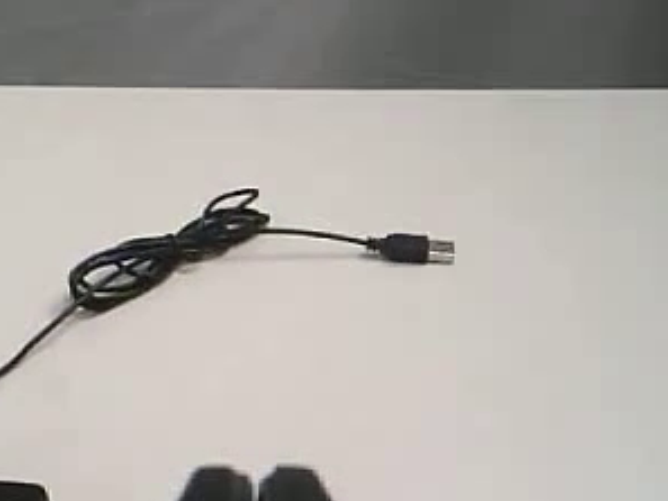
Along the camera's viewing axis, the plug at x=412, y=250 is 19.1 in out.
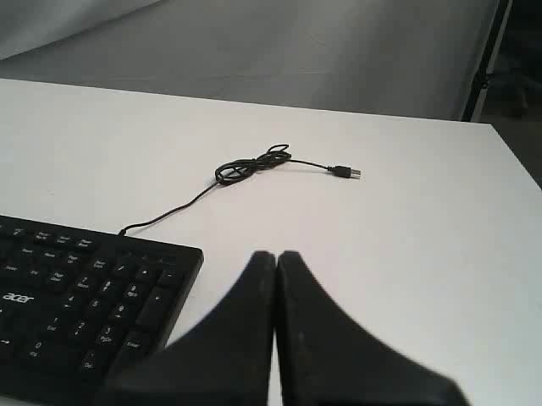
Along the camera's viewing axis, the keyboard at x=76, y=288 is 11.9 in out.
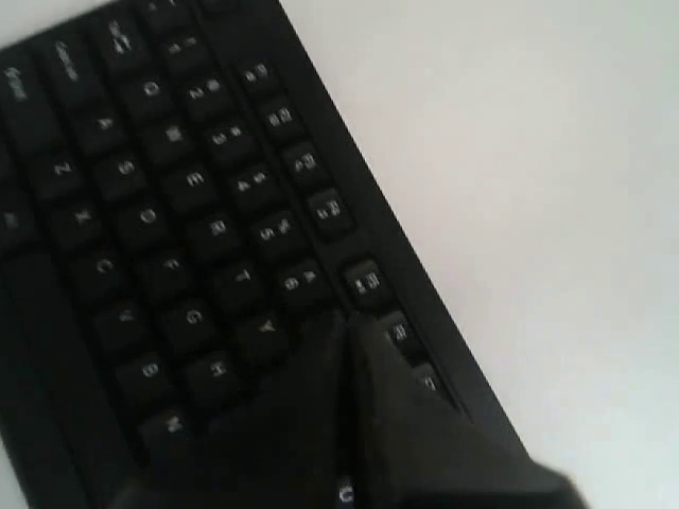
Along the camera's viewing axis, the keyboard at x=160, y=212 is 6.8 in out.
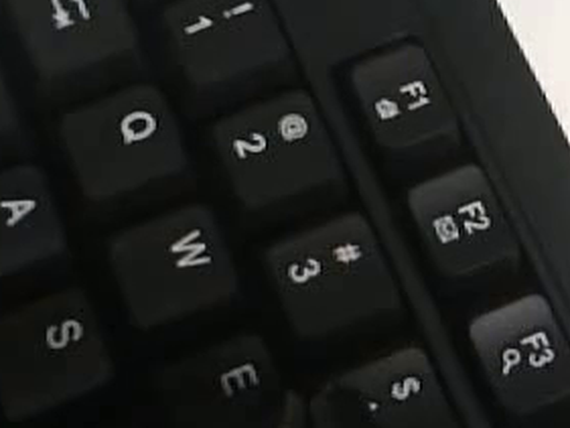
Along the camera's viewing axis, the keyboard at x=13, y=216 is 5.3 in out.
